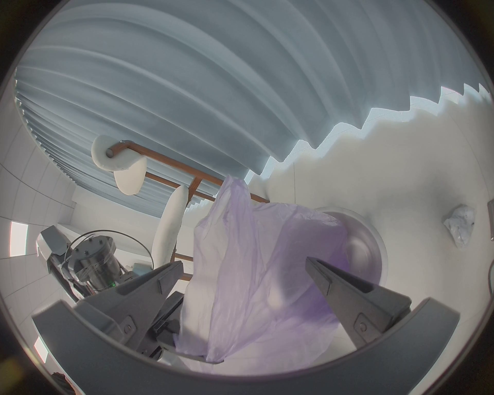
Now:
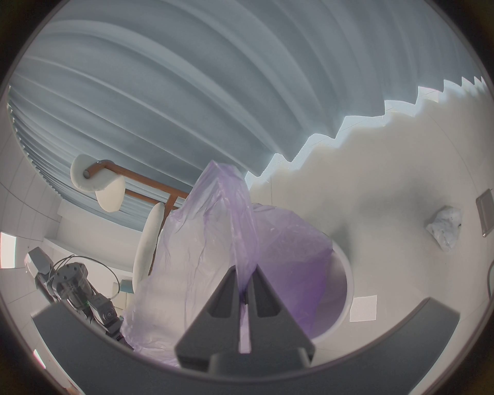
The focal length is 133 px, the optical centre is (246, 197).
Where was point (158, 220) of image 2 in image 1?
[183, 201]
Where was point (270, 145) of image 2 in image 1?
[295, 131]
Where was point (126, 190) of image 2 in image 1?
[147, 173]
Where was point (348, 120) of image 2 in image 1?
[374, 112]
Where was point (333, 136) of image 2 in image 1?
[360, 127]
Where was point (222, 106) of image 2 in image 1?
[250, 89]
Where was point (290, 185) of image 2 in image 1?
[314, 173]
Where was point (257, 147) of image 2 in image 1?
[283, 133]
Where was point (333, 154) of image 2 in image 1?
[358, 144]
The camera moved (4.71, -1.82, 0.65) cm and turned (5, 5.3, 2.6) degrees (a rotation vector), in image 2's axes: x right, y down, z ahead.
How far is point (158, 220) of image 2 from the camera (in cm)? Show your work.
Match in image 1: (183, 201)
Lens distortion: too large to triangulate
Depth ≈ 41.4 cm
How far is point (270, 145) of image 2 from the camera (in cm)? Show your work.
Match in image 1: (295, 131)
Lens distortion: too large to triangulate
Depth ≈ 52.8 cm
